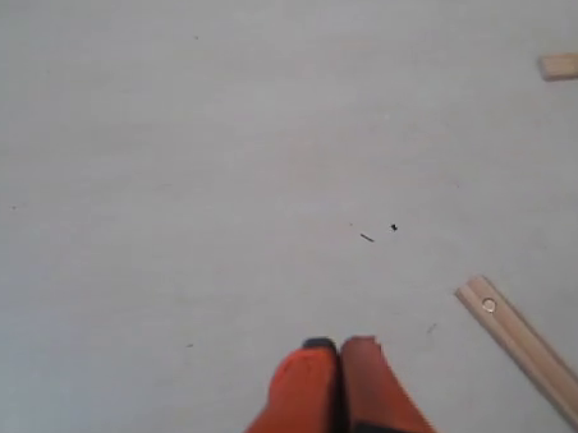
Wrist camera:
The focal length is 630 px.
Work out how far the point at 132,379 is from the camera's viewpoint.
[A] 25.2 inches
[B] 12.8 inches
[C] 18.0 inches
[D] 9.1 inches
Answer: B
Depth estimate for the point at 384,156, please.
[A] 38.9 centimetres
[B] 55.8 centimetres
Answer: A
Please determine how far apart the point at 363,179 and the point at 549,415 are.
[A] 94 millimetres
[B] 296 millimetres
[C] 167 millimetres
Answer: C
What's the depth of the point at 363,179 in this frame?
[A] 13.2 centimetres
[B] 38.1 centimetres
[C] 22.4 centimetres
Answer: B
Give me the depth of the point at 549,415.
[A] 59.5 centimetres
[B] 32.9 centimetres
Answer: B
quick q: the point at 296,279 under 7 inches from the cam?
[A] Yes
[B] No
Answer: B
